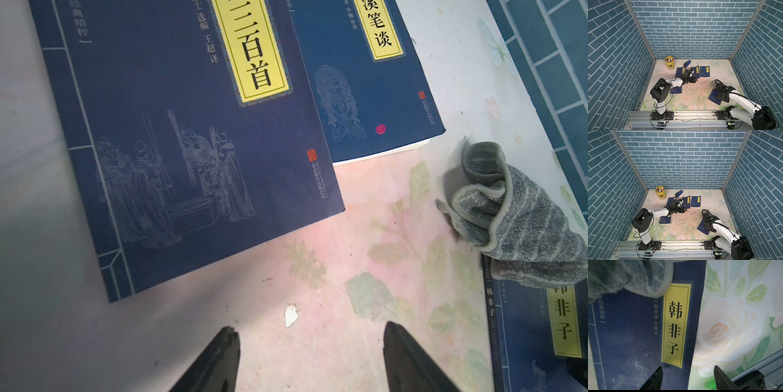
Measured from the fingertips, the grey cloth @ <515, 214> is 22.2 centimetres away.
